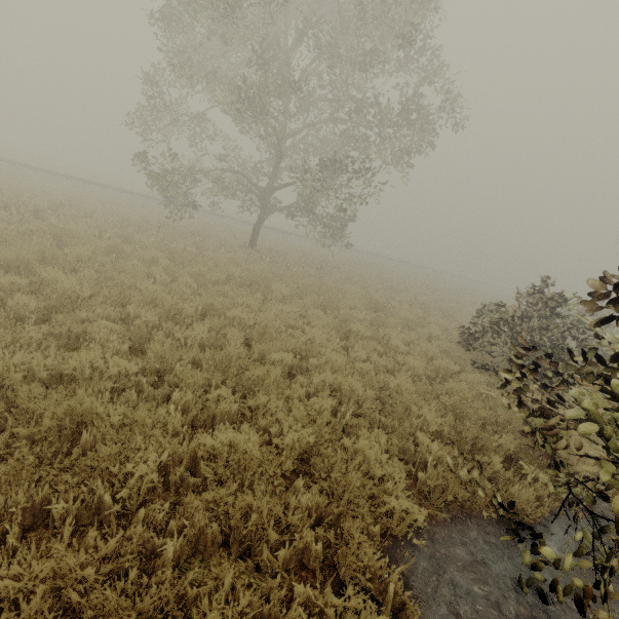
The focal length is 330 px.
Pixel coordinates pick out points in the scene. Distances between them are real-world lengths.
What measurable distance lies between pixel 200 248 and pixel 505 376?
11.9 metres

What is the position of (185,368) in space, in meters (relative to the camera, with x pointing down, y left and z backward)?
(0.89, 1.87, -4.95)

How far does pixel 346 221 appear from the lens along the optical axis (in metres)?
20.8

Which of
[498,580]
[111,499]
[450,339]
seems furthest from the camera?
[450,339]

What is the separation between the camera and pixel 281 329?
8.24 m

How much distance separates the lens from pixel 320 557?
301cm

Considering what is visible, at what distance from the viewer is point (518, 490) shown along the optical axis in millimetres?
4840

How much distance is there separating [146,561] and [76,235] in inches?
447

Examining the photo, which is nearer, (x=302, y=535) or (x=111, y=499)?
(x=111, y=499)

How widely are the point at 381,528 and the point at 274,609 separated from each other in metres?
1.49

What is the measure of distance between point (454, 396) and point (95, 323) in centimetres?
653

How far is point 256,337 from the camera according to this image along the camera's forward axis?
22.2 feet

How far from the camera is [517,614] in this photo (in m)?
3.26

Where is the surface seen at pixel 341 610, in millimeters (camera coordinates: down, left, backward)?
(2374, -251, -2604)

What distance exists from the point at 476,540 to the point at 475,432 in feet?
5.75

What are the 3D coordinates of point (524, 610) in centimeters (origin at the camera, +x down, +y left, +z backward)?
(301, -215, -332)

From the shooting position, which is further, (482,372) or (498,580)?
(482,372)

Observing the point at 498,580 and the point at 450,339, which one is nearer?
the point at 498,580

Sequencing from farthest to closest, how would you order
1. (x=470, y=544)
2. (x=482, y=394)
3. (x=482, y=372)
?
(x=482, y=372), (x=482, y=394), (x=470, y=544)

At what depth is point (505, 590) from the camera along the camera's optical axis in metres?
3.47

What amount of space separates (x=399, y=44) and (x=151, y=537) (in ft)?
46.6

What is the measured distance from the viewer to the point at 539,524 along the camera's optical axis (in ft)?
15.0

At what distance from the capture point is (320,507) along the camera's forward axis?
3.44 m
